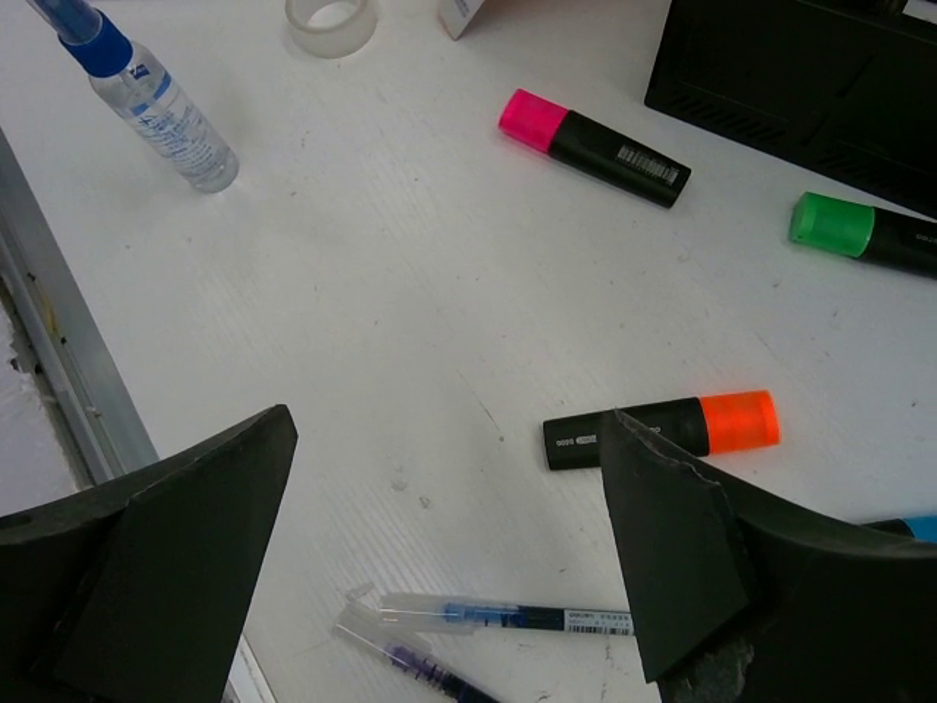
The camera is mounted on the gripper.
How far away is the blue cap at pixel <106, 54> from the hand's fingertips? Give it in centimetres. 22.9 centimeters
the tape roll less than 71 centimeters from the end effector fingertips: yep
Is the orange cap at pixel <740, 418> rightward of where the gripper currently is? yep
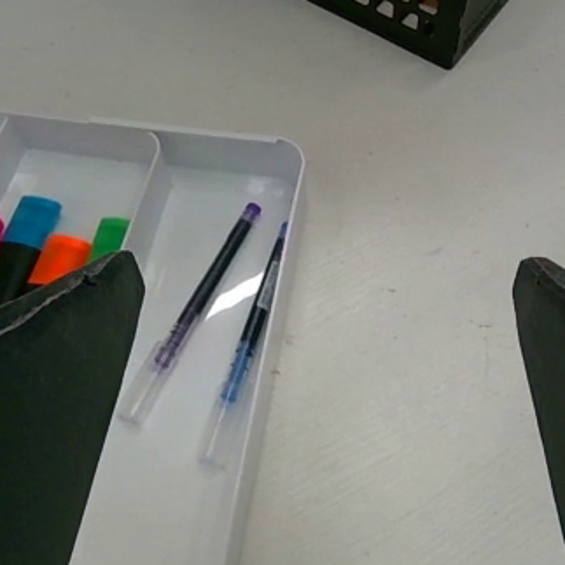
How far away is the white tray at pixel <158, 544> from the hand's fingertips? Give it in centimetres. 24.7 centimeters
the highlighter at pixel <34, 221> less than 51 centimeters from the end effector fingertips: yep
